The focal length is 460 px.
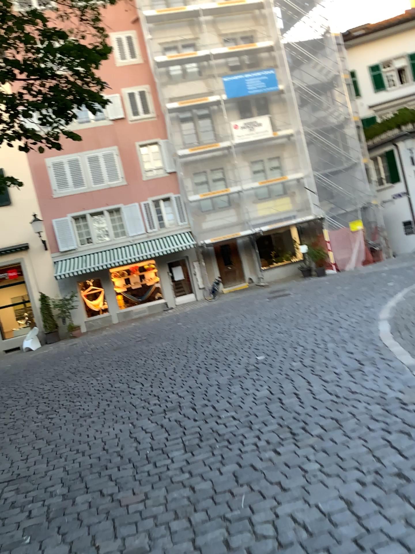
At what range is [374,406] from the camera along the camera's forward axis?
3758mm

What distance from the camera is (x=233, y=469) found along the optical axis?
3162 millimetres

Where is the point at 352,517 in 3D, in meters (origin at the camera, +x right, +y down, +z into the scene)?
(0.74, 1.25, 2.33)

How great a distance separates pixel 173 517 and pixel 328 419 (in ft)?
5.05

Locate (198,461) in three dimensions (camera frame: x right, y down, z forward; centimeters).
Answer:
(-6, 142, 344)

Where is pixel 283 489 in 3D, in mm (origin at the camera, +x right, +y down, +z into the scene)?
(460, 1306, 2756)

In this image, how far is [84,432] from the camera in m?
4.67

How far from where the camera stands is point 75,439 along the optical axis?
4.52 meters

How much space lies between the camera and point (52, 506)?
313 cm

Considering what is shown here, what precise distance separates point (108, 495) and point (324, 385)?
2375 mm

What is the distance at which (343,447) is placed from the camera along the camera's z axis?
312cm

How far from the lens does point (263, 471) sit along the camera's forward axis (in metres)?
3.03

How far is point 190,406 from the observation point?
4855 millimetres

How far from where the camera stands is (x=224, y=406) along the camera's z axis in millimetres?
4586
